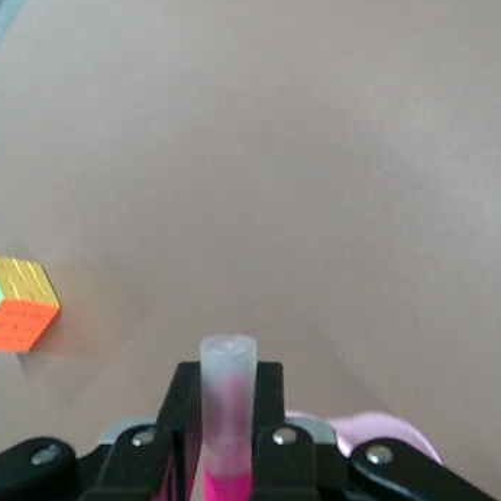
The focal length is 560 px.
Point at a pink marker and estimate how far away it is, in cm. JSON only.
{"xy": [226, 440], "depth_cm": 14.6}
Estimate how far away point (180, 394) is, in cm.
14.0
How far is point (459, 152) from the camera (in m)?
0.34
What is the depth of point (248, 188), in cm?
42.3
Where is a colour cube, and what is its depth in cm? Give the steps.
Location: (6, 304)
Edge pixels: (1, 350), (9, 258)
Apparent size = √((9 − 1)² + (350 − 258)²) = 92 px
Actual size ≈ 8.3 cm
Depth = focal length × actual size / apparent size = 560 × 8.3 / 92 = 50.5 cm
